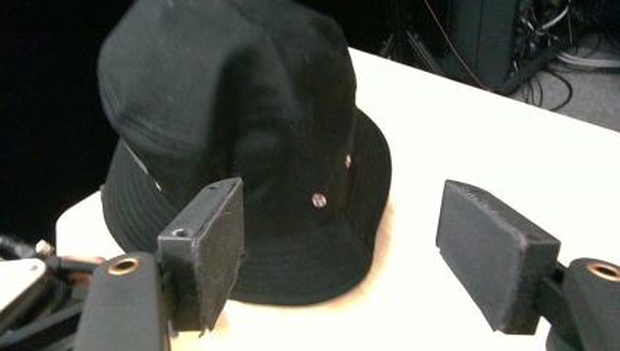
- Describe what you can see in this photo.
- A black bucket hat rests on a pale table, with the two dark fingers of a gripper in front of it. Behind the table there is some dark equipment and a few cables on a grey floor.
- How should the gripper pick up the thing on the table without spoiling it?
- Pinch the fabric gently, without crushing it.
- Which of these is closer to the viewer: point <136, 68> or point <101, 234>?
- Pretty sure it's point <136, 68>.
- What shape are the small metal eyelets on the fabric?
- They are round.
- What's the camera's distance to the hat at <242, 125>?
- 6.9 inches.
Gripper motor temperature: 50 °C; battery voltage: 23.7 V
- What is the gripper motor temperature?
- The gripper motor temperature is 50 °C.
